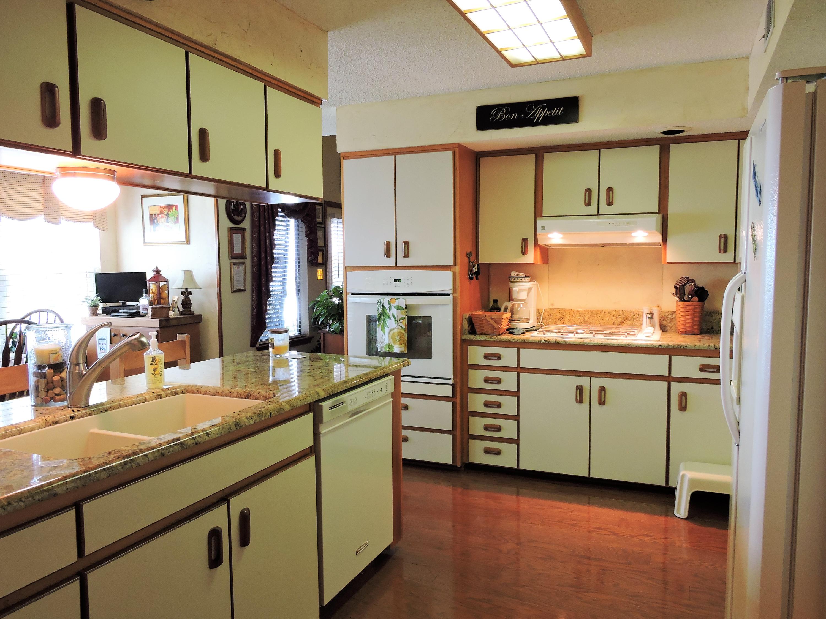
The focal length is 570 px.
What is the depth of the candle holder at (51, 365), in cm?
189.6
